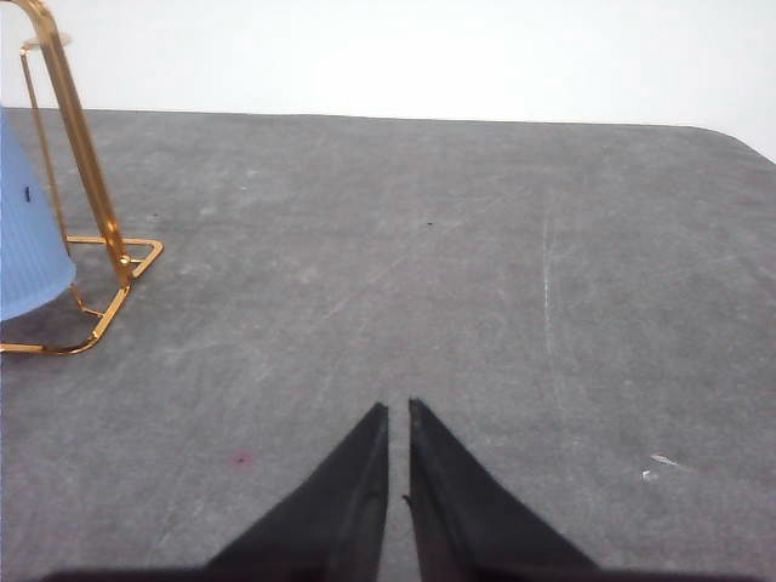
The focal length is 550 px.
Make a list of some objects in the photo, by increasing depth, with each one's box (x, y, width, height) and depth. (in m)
light blue container: [0, 108, 75, 212]; 0.270 m
gold metal stand: [0, 0, 162, 354]; 0.350 m

